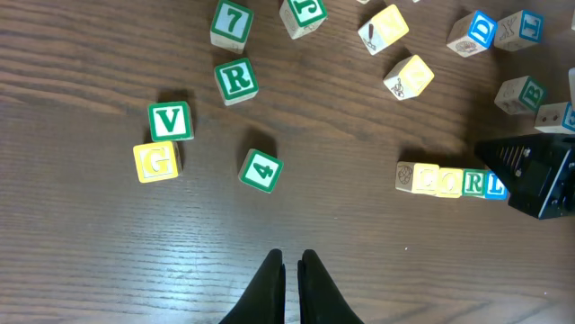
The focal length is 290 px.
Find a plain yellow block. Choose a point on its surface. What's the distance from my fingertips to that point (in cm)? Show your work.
Where the fingertips would meet: at (286, 265), depth ≈ 9.5 cm
Plain yellow block: at (450, 185), depth ≈ 30.0 cm
Ahead = object depth - fingertip depth = 30.0 - 9.5 = 20.5 cm
Right of the fingertips ≈ 16.7 cm
Down from the fingertips ≈ -1.0 cm
Straight-line distance = sqrt(ahead^2 + right^2 + down^2) = sqrt(20.5^2 + 16.7^2 + (-1.0)^2) = 26.5 cm
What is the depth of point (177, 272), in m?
0.272
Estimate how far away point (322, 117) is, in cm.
29.7
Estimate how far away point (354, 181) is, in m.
0.308
